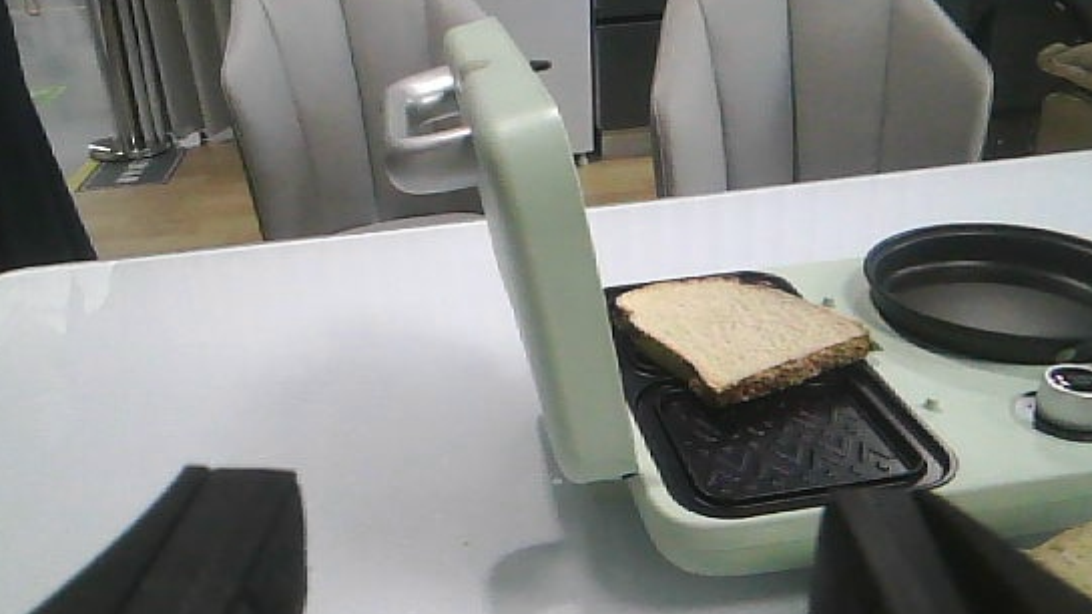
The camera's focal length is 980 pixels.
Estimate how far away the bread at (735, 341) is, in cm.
53.4
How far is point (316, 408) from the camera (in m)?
0.646
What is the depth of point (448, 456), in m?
0.587
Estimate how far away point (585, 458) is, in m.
0.399
